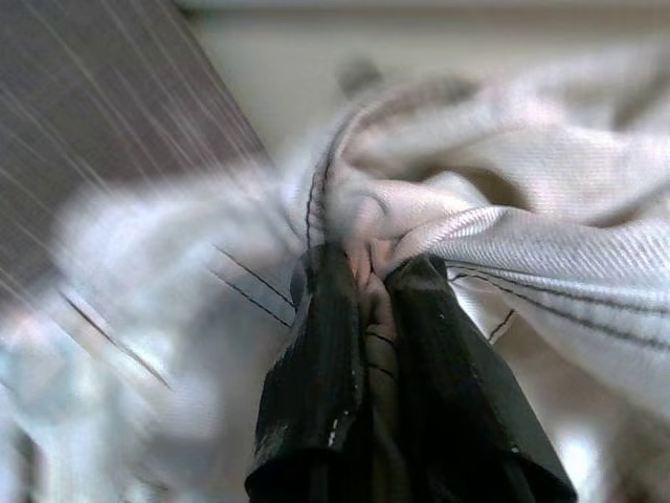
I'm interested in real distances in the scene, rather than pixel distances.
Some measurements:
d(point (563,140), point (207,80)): 0.33 m
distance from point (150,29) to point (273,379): 0.34 m
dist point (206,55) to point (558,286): 0.36 m
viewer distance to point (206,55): 0.36 m
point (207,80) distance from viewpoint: 0.35 m
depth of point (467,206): 0.09 m
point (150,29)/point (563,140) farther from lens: point (150,29)
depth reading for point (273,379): 0.07 m
